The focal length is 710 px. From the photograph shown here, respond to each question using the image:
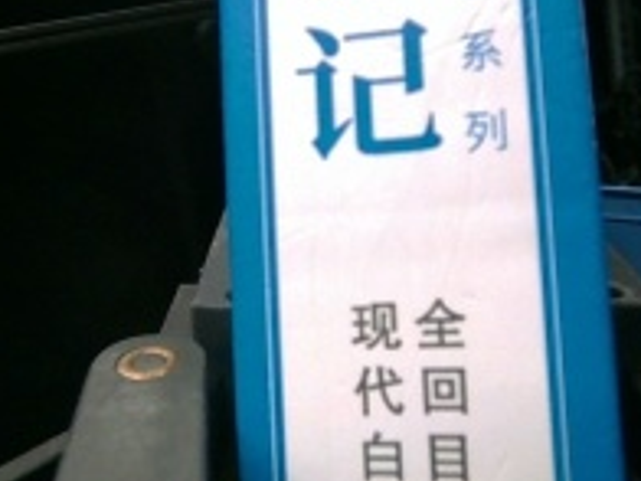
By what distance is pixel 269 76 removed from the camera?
0.070 metres

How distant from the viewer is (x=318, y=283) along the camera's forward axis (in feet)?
0.230

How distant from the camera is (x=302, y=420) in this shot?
0.071m

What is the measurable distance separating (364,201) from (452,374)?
1.8 cm

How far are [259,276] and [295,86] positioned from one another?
19 mm

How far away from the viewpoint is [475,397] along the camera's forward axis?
0.068 m

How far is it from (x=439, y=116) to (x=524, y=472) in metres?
0.034

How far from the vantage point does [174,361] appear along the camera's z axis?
0.251ft

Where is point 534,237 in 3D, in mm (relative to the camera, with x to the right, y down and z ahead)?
(20, 0, 66)

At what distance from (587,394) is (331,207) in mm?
29

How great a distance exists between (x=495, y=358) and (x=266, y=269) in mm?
24

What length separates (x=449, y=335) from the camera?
0.068 meters

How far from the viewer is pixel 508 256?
67mm

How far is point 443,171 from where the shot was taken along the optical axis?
6.7cm

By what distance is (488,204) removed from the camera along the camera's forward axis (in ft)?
0.219

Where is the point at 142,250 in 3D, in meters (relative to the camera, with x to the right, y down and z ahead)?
(-0.340, 0.017, 1.376)

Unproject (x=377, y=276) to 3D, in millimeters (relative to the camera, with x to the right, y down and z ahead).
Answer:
(6, 3, 69)
